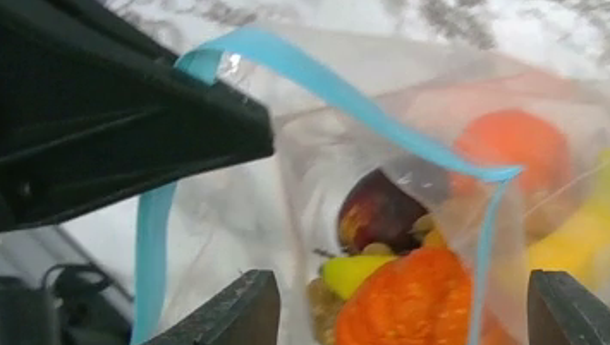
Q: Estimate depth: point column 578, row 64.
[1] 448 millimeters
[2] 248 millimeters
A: [1] 448 millimeters
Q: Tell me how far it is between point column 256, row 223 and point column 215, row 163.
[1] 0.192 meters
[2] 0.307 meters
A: [2] 0.307 meters
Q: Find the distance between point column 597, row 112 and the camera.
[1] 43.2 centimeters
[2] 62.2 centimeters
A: [1] 43.2 centimeters
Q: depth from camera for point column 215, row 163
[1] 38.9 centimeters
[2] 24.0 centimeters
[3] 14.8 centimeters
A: [2] 24.0 centimeters
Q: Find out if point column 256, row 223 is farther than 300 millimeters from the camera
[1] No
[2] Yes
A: [2] Yes
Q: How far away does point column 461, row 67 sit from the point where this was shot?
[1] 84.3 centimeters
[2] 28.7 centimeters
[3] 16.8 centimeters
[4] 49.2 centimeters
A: [4] 49.2 centimeters
